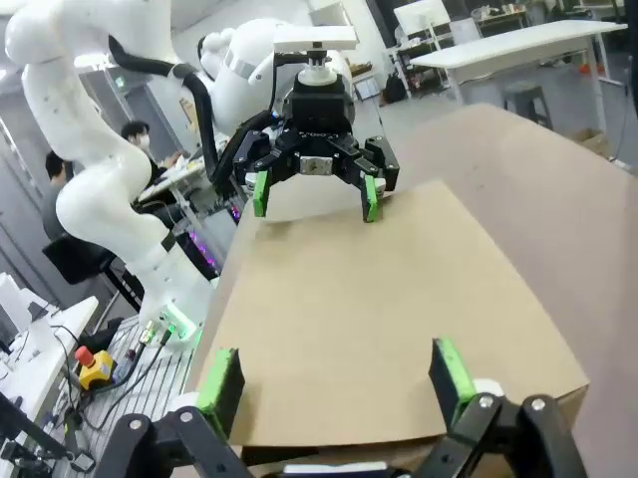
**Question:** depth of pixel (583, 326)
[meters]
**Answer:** 0.222 meters

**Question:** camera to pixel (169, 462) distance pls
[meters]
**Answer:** 0.090 meters

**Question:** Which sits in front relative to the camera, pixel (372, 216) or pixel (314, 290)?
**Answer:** Pixel (314, 290)

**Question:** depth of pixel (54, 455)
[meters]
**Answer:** 0.388 meters

